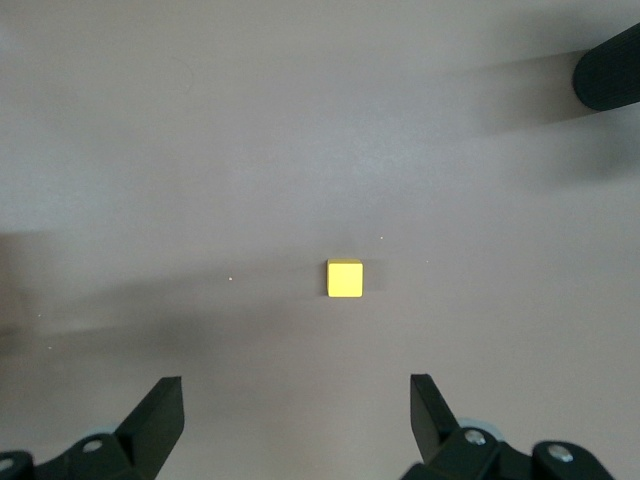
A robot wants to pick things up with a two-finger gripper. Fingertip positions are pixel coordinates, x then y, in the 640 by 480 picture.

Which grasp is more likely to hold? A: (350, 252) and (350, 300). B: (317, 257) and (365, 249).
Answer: A

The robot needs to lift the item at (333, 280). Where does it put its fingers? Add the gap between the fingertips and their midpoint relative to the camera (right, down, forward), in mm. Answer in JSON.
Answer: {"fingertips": [[321, 275], [365, 276]], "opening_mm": 69, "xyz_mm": [32, 53, 600]}

